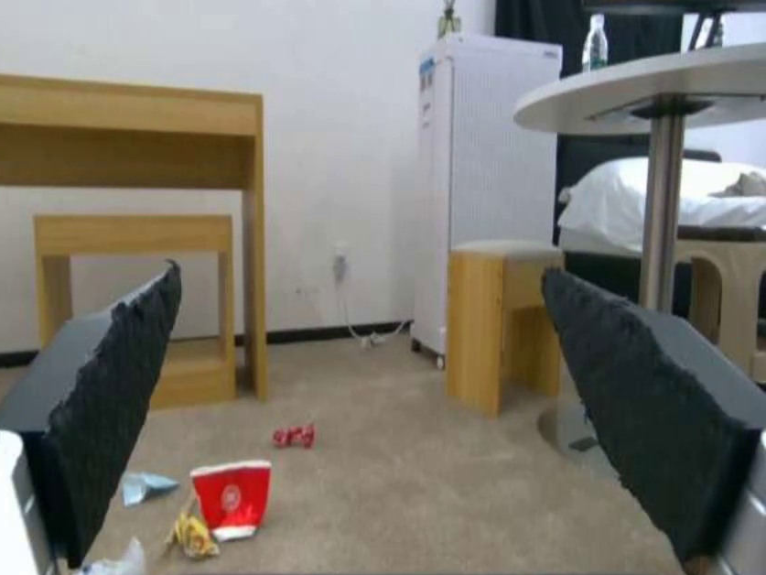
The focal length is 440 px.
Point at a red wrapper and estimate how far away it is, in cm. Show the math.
Position in the image: (233, 490)
Opposite edges: (200, 506), (267, 496)
Apparent size = sqrt((267 - 200)**2 + (506 - 496)**2) = 68 px
True size ~ 13.4 cm
Distance = focal length * true size / apparent size = 440 * 13.4 / 68 = 86.7 cm
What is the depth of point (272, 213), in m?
2.152
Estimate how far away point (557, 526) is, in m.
0.928
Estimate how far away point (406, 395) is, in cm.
159.0
